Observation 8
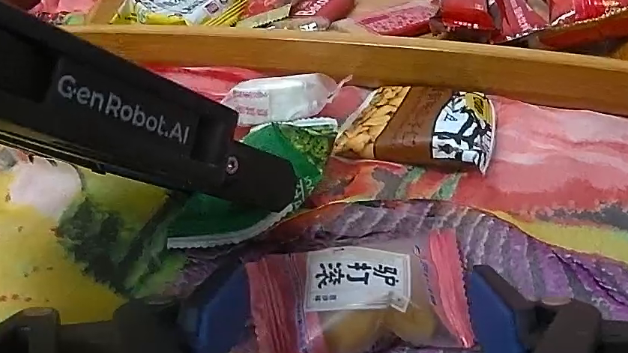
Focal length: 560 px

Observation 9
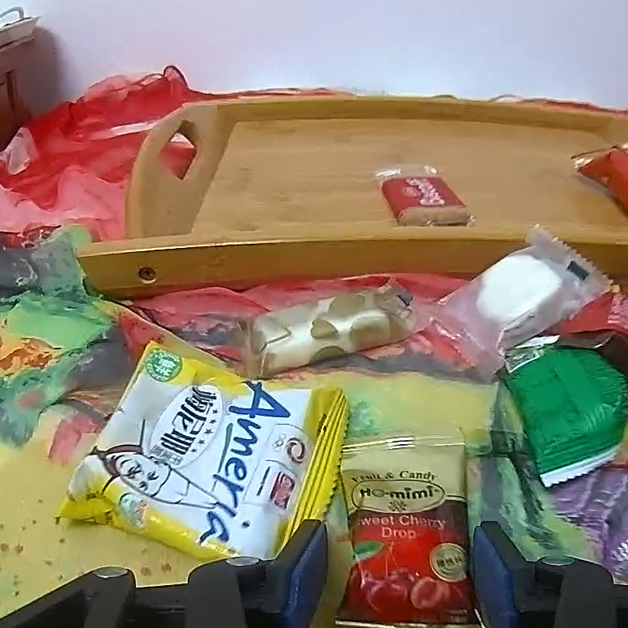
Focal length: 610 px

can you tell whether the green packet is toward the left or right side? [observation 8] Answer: left
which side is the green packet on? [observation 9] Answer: right
